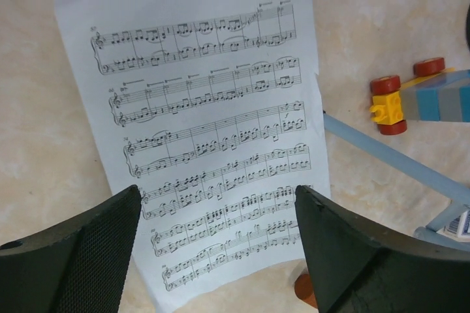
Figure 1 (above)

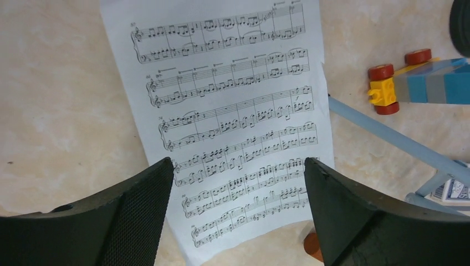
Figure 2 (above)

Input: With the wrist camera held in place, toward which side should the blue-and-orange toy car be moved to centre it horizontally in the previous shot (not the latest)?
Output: left
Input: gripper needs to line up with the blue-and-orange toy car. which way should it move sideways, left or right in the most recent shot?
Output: right
